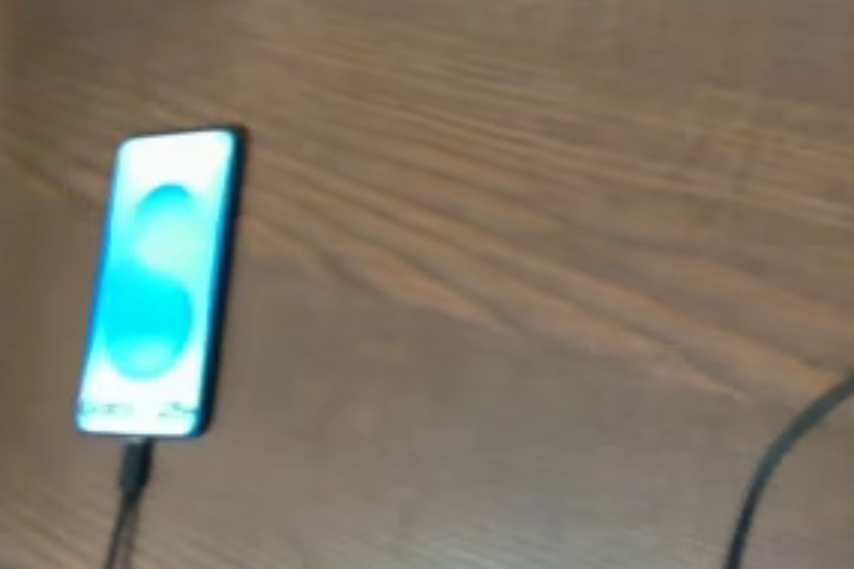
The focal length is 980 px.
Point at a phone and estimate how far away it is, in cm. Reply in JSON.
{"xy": [151, 360], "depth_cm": 47.6}
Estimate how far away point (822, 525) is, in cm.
36.6
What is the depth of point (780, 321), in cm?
38.8
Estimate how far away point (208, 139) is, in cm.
49.6
